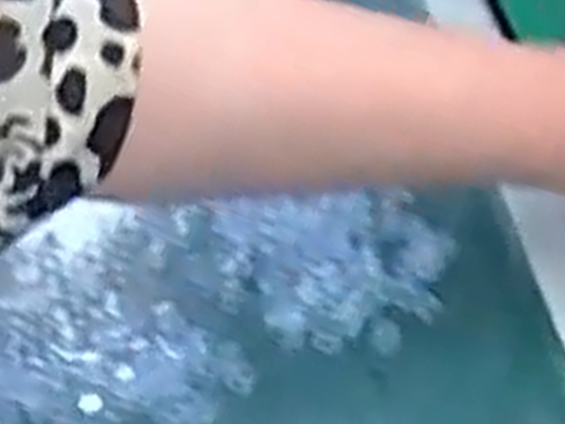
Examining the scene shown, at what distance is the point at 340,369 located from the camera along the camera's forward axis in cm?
47.2

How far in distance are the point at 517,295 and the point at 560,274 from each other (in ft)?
0.095

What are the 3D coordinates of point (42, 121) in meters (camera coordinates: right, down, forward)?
(-0.065, -0.025, 0.367)

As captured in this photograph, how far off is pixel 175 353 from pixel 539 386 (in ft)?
0.412

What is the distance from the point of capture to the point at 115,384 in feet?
1.499

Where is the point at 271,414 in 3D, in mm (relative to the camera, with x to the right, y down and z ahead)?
(-4, 68, 457)

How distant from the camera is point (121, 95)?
1.254 ft

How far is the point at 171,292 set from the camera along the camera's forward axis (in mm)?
490

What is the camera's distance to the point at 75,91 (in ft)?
1.226

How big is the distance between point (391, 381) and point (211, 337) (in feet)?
0.211

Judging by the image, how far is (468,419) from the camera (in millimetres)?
457

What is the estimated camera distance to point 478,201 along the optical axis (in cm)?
50.6

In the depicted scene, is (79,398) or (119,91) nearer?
(119,91)

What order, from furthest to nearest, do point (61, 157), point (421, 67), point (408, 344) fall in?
point (408, 344) → point (421, 67) → point (61, 157)

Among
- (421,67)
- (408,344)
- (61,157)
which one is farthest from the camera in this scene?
(408,344)

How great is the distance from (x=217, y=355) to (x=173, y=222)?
0.062 metres

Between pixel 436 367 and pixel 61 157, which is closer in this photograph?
pixel 61 157

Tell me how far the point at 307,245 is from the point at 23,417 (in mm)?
123

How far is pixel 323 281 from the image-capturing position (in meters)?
0.489

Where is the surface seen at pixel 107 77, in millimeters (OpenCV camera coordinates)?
(-49, -37, 376)

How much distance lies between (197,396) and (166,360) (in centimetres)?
1.8

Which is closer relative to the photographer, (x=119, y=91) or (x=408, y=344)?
(x=119, y=91)

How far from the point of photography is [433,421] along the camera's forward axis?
18.01 inches
